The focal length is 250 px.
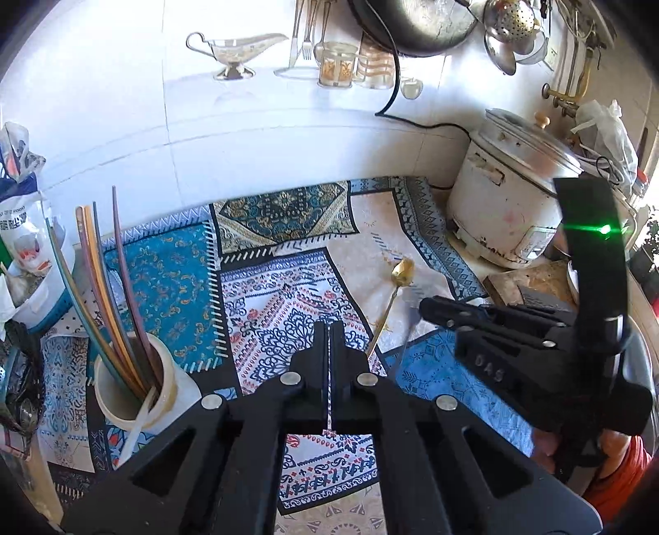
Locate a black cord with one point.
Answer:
[392,98]

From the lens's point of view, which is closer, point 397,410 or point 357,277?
point 397,410

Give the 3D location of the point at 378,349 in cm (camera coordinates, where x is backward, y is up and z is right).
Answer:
(-29.6, -10.3, 5.9)

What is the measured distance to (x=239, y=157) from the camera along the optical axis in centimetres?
33.8

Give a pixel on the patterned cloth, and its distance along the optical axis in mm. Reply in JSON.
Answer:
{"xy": [284, 321], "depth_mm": 311}

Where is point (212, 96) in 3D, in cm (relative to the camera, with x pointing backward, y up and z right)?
(-25.6, 22.4, -15.6)

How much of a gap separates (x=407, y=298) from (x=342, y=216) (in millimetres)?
194

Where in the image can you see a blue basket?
(45, 304)

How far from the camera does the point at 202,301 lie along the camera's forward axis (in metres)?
0.31

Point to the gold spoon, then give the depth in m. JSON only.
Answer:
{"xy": [401, 269], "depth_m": 0.379}

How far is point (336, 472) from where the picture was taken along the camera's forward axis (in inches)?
7.54

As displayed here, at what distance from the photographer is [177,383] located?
161 millimetres

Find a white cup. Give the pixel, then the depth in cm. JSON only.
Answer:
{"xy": [136, 387], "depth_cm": 16.2}

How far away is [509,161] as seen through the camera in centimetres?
30.3

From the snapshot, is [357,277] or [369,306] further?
[357,277]

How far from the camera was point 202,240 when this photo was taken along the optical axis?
15.23 inches

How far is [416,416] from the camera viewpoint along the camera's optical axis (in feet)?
0.21

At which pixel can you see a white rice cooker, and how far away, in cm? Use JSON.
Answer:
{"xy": [506, 197], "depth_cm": 33.6}

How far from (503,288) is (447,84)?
0.39 m

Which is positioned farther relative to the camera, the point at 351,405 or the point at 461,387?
the point at 461,387

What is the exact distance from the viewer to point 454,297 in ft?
1.21

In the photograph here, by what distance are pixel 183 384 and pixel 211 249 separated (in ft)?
0.81

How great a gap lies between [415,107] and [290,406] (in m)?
0.47
